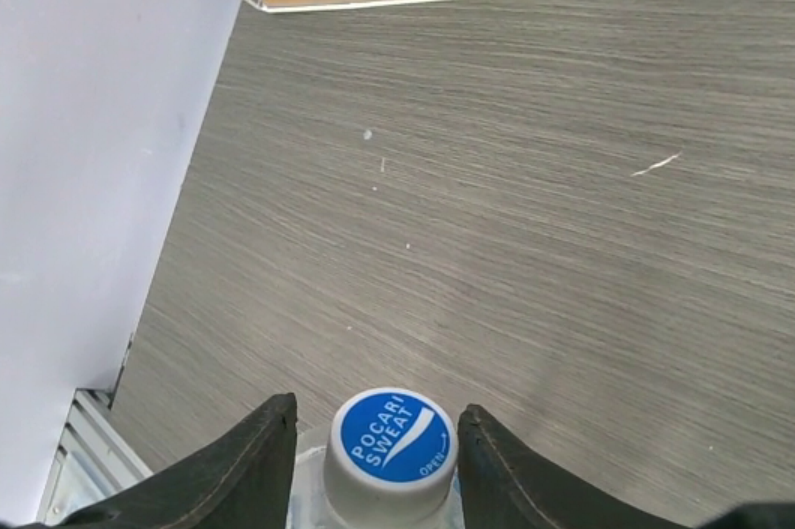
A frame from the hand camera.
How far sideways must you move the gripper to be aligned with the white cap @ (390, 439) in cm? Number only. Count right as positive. +0.4
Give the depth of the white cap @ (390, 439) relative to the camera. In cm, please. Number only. 13.2
